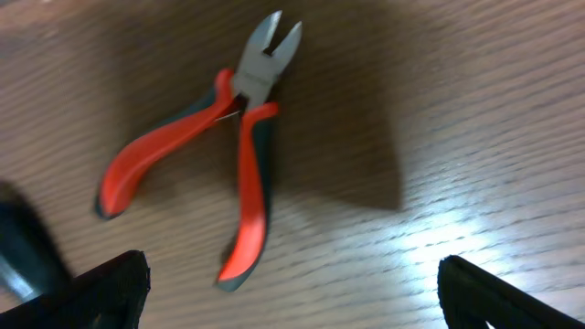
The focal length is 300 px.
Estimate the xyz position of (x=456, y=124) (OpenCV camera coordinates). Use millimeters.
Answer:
(59, -15, 108)

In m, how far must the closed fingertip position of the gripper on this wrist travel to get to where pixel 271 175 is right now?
0.040

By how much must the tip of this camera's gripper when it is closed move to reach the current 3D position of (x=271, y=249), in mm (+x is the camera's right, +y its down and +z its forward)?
(-9, 3, 35)

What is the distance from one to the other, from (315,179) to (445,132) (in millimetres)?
52

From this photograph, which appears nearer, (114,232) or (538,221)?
(538,221)

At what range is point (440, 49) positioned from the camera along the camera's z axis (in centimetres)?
10.2

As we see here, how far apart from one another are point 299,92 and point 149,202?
82mm

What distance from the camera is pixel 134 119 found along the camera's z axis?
12.2 cm

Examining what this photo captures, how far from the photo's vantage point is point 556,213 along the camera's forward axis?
0.112 m

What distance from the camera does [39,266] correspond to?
0.443 feet

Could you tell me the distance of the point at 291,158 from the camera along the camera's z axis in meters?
0.119

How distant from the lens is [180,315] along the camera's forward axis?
0.481 ft

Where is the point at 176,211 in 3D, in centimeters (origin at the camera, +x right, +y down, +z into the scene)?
(-5.2, 2.1, 13.1)

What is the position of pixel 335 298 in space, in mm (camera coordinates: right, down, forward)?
(18, 60, 134)

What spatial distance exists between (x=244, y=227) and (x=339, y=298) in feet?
0.185

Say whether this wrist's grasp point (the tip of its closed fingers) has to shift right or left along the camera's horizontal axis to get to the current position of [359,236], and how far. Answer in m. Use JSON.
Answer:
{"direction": "right", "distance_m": 0.028}

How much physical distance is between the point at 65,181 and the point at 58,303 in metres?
0.093

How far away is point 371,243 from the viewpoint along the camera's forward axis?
12.4cm

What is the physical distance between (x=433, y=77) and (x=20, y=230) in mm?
185

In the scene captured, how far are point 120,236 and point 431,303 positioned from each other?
14.5 centimetres

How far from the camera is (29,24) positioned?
0.117 m

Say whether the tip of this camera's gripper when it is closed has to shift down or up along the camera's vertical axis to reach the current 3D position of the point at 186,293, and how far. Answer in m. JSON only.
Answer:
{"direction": "down", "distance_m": 0.029}

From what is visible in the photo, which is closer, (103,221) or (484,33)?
(484,33)

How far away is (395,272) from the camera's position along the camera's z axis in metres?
0.127

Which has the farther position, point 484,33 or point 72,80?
point 72,80
